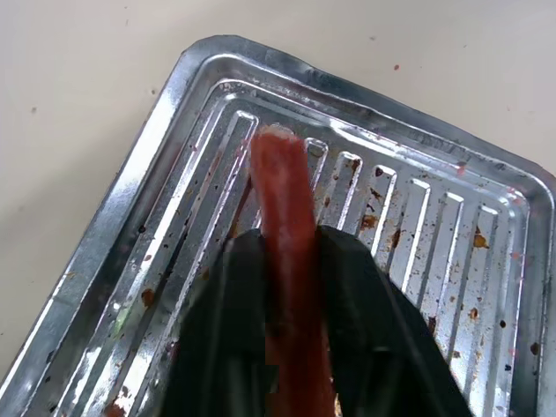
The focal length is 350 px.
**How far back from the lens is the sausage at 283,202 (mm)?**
Roughly 89 mm.

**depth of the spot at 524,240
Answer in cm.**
Roughly 13.2 cm.

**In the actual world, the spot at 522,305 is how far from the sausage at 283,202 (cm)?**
Roughly 10.0 cm.

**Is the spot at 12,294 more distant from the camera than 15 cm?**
No.

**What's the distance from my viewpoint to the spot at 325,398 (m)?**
Roughly 0.080 m.

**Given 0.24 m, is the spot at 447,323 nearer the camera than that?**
Yes.

